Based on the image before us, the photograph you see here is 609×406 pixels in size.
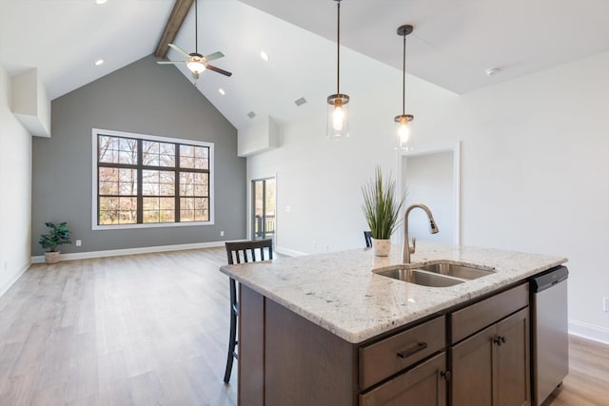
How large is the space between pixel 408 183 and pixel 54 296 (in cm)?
654

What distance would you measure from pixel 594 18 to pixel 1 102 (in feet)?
21.1

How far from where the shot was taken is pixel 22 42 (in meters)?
3.81

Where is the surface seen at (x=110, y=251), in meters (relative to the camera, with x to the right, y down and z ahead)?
(-4.47, 1.12, 6.90)

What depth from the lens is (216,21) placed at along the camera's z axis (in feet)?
17.9

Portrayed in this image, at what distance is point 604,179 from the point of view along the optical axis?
272 centimetres

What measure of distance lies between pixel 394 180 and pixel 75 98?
686cm

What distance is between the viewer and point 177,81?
7695 mm

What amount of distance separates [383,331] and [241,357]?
96cm

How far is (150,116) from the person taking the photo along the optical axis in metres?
7.35

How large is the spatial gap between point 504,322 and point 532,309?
1.21ft

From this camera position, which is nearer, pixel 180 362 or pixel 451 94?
pixel 180 362

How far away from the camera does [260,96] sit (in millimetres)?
6684

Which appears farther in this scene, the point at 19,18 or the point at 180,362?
the point at 19,18

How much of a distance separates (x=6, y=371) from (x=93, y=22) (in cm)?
451

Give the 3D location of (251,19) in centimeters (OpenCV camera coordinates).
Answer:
(-87, -304, 495)

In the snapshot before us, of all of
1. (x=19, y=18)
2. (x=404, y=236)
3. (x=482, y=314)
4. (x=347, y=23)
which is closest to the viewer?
(x=482, y=314)

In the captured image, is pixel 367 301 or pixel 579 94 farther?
pixel 579 94

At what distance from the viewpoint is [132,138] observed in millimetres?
7234

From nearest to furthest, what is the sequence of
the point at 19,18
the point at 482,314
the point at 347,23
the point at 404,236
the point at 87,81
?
the point at 482,314, the point at 404,236, the point at 347,23, the point at 19,18, the point at 87,81

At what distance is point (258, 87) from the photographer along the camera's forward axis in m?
6.43

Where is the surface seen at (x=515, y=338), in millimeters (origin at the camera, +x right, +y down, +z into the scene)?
(1124, 721, 1594)

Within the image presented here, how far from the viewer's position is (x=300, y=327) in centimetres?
117
